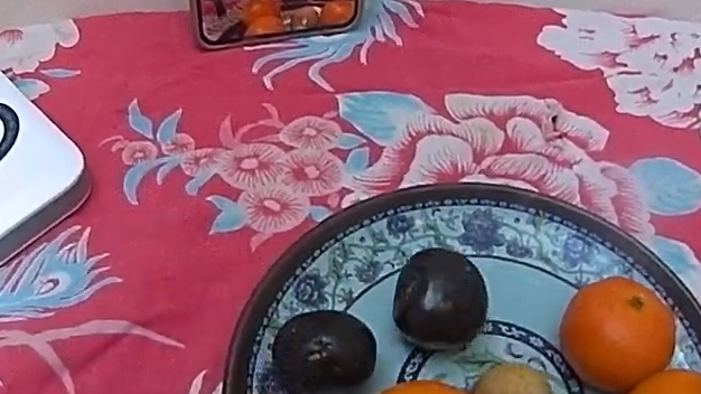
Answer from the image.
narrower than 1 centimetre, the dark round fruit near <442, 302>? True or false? false
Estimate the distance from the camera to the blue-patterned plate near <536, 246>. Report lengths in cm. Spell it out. twenty-three centimetres
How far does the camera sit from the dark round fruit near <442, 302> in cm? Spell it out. nineteen centimetres
